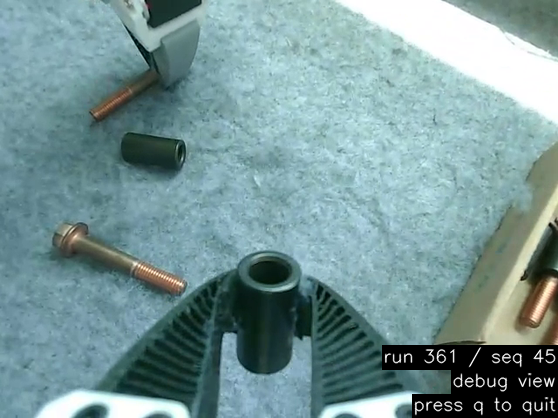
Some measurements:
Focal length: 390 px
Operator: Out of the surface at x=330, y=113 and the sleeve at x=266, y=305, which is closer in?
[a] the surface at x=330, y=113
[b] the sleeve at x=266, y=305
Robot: [b]
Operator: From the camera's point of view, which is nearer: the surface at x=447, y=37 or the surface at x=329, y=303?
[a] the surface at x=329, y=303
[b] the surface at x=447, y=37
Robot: [a]
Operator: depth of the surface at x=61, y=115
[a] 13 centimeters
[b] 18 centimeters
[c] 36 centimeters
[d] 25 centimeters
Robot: [d]
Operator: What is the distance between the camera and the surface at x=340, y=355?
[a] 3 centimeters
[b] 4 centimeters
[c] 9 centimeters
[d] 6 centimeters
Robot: [c]
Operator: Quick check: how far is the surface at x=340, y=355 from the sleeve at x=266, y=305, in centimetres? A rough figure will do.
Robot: 3 centimeters.
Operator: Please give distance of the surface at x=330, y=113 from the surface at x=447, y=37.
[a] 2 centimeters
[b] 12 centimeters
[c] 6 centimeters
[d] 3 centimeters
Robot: [b]
